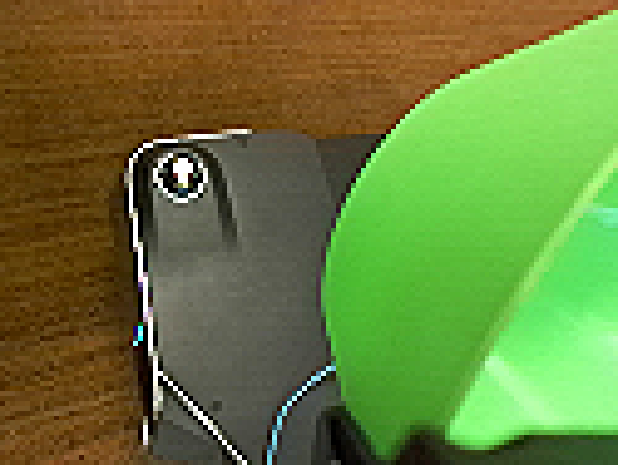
[request] Is it the surface at (343,46) or the surface at (22,289) that's closer to the camera?
[reply] The surface at (22,289) is the nearer one.
[request] Need to know how much deeper the surface at (32,432) is than the surface at (358,215). I need it in cm.
[reply] About 50.8 centimeters further away.
[request] If you measured straight from the surface at (32,432) to the surface at (22,289) with a ruler, what would you get in cm?
[reply] Around 22.4 centimeters.
[request] Work out how far the surface at (269,106) is from the surface at (343,46). I need it in cm.
[reply] ~24.5 centimeters
[request] Has the surface at (51,165) got more than 40 centimeters of space between it and the camera? (Y/N)
[reply] Y.
[request] In this picture, how far from the camera is the surface at (12,71) in cm?
[reply] Looks like 73.6 centimeters.
[request] The surface at (269,106): more than 200 centimeters from the lens or not? (Y/N)
[reply] N.
